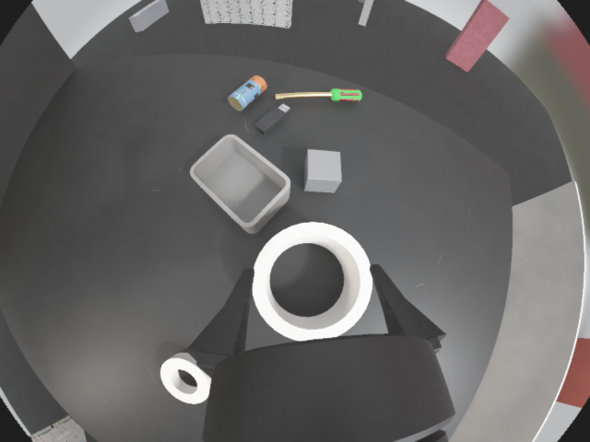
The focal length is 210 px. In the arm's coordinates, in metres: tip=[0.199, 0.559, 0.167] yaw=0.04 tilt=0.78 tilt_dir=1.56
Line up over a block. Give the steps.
Block: at (322, 170)
Where the gripper would land if lowered vertically: (298, 269)
Gap right in the image: about 0.023 m
Gap up in the image: about 0.091 m
Image right, in the arm's axes = (cos(yaw), sin(yaw)) = (cos(0.04), sin(0.04)) = (0.999, 0.040)
Image up, in the arm's axes = (-sin(yaw), cos(yaw)) = (-0.040, 0.999)
Move = gap right * image right + gap up * image up = 0.023 * (0.999, 0.040) + 0.091 * (-0.040, 0.999) = (0.019, 0.092) m
New position = tip + move = (0.199, 0.559) + (0.019, 0.092) = (0.218, 0.651) m
Length of the move = sqrt(0.019^2 + 0.092^2) = 0.094 m
Already lined up (within 0.02 m)? 0.094 >= 0.02, so no
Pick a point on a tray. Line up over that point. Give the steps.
Tray: at (241, 182)
Where the gripper would land if lowered vertically: (298, 269)
Gap right in the image: about -0.059 m
Gap up in the image: about 0.092 m
Image right, in the arm's axes = (cos(yaw), sin(yaw)) = (cos(0.04), sin(0.04)) = (0.999, 0.040)
Image up, in the arm's axes = (-sin(yaw), cos(yaw)) = (-0.040, 0.999)
Move = gap right * image right + gap up * image up = -0.059 * (0.999, 0.040) + 0.092 * (-0.040, 0.999) = (-0.063, 0.090) m
New position = tip + move = (0.199, 0.559) + (-0.063, 0.090) = (0.136, 0.649) m
Length of the move = sqrt((-0.063)^2 + 0.090^2) = 0.110 m
Already lined up (within 0.02 m)? 0.110 >= 0.02, so no
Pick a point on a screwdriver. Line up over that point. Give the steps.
Screwdriver: at (333, 95)
Where the gripper would land if lowered vertically: (298, 269)
Gap right in the image: about 0.051 m
Gap up in the image: about 0.220 m
Image right, in the arm's axes = (cos(yaw), sin(yaw)) = (cos(0.04), sin(0.04)) = (0.999, 0.040)
Image up, in the arm's axes = (-sin(yaw), cos(yaw)) = (-0.040, 0.999)
Move = gap right * image right + gap up * image up = 0.051 * (0.999, 0.040) + 0.220 * (-0.040, 0.999) = (0.042, 0.222) m
New position = tip + move = (0.199, 0.559) + (0.042, 0.222) = (0.241, 0.781) m
Length of the move = sqrt(0.042^2 + 0.222^2) = 0.226 m
Already lined up (within 0.02 m)? 0.226 >= 0.02, so no
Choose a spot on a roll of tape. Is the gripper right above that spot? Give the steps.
Roll of tape: at (345, 303)
Where the gripper would land if lowered vertically: (298, 269)
Gap right in the image: about 0.040 m
Gap up in the image: about -0.033 m
Image right, in the arm's axes = (cos(yaw), sin(yaw)) = (cos(0.04), sin(0.04)) = (0.999, 0.040)
Image up, in the arm's axes = (-sin(yaw), cos(yaw)) = (-0.040, 0.999)
Move = gap right * image right + gap up * image up = 0.040 * (0.999, 0.040) + (-0.033) * (-0.040, 0.999) = (0.041, -0.031) m
New position = tip + move = (0.199, 0.559) + (0.041, -0.031) = (0.240, 0.528) m
Length of the move = sqrt(0.041^2 + (-0.031)^2) = 0.051 m
Lined up (within 0.02 m)? 0.051 >= 0.02, so no
